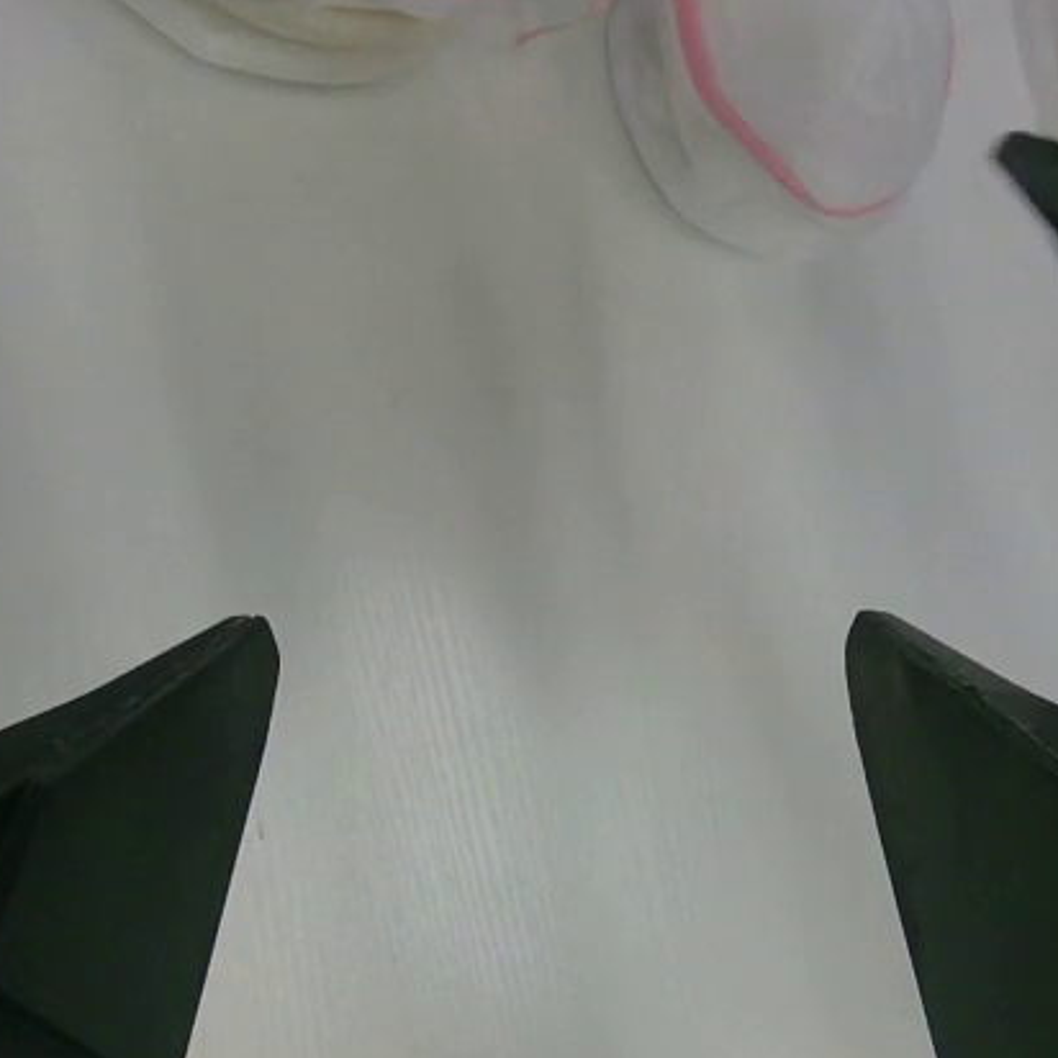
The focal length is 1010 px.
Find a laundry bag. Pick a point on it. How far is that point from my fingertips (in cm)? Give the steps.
Where the fingertips would meet: pixel (556, 642), depth ≈ 14.9 cm
Laundry bag: pixel (779, 37), depth ≈ 34.9 cm
Forward = object depth − fingertip depth = 34.9 − 14.9 = 20.0 cm
Right of the fingertips ≈ 8.0 cm
Down from the fingertips ≈ -18.6 cm
Total distance = √(forward² + right² + down²) = √(20.0² + 8.0² + (-18.6)²) = 28.5 cm
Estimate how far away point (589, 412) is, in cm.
40.4
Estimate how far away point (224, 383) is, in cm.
32.9
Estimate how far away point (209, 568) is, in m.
0.321
